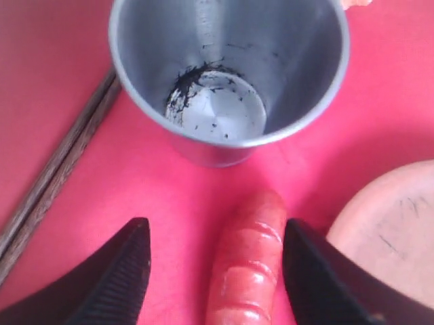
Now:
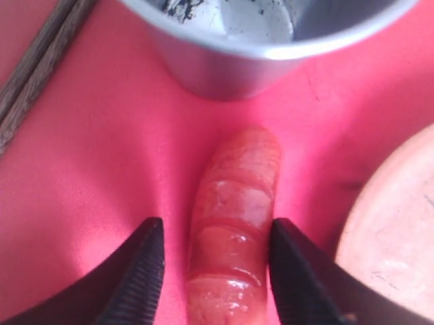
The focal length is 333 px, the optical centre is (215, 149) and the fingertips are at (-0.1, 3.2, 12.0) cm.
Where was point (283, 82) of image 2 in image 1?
[262, 151]
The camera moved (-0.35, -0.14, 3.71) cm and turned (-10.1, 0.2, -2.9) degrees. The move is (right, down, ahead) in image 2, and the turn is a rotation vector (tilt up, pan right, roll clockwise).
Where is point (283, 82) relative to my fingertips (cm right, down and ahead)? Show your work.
Match in image 1: (262, 151)
Lens distortion: small
Corrected for the turn = (262, 151) rotated by (10.1, -0.2, 2.9) degrees = (263, 94)
Shift in x = 263 − 283 = -20 px
Pixels from centre = 263 − 215 = 48 px
Depth = (focal length × move right − pixels from centre × move ahead) / shift = (333 × (-0.35) − 48 × 3.71) / (-20) = (-116.55 − 178.08) / (-20) = -294.63 / (-20) = 14.7 cm
Right of the camera = (x − centre x) × depth / focal length = (283 − 215) × 14.7 / 333 = 3.0 cm
Down from the camera = (y − centre y) × depth / focal length = (82 − 149) × 14.7 / 333 = -3.0 cm
Offset = (right, down, depth) − fingertips = (3.0, -3.0, 14.7) − (-0.1, 3.2, 12.0) = (3.1, -6.2, 2.7) cm
Is that point where the fingertips would close? no
